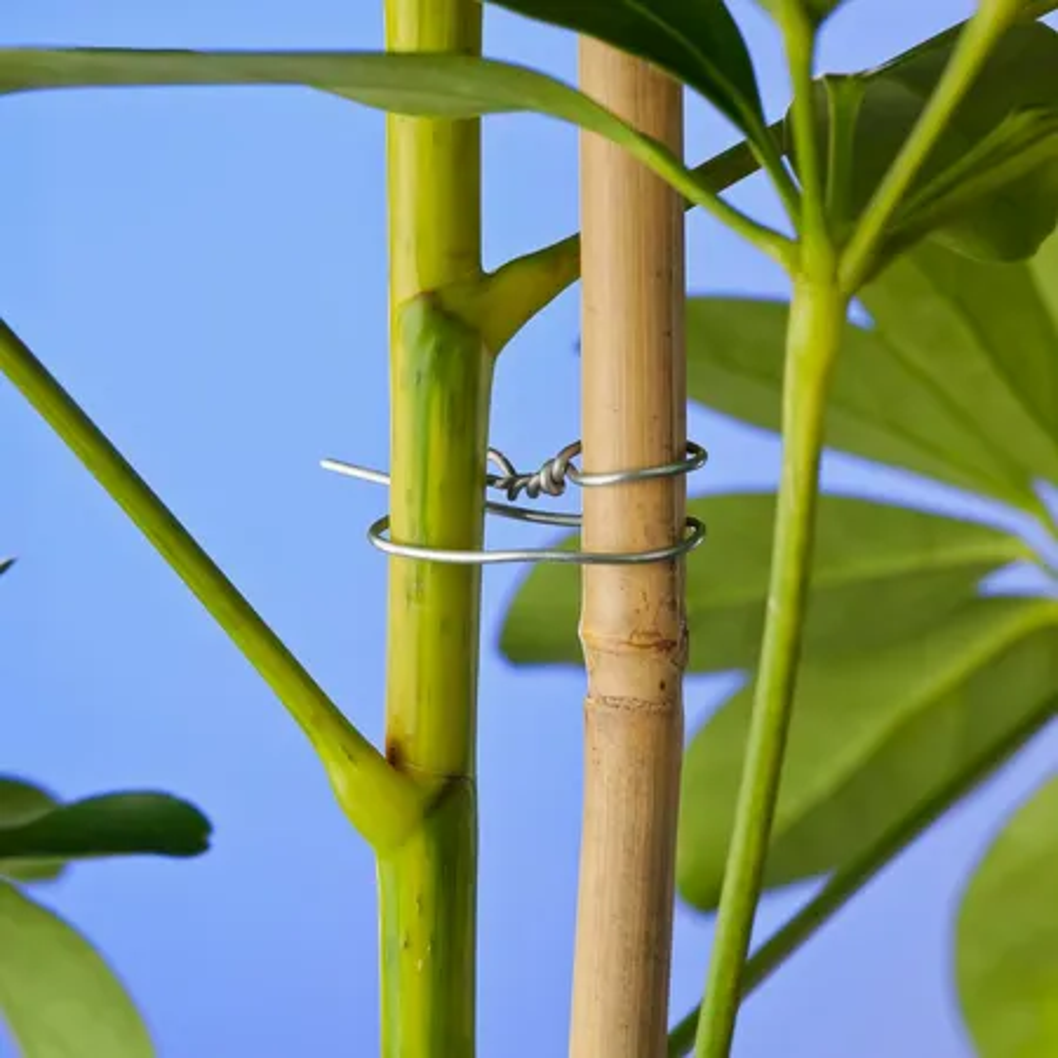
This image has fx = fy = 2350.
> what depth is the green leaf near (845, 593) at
~33.6 centimeters
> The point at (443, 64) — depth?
~20.9 centimeters
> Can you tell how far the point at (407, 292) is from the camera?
~24.0 centimeters
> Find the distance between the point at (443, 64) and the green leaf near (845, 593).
~14.6 centimeters
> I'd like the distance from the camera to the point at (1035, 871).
~32.9 centimeters
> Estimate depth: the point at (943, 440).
~32.8 centimeters
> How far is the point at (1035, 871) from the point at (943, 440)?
~6.2 centimeters
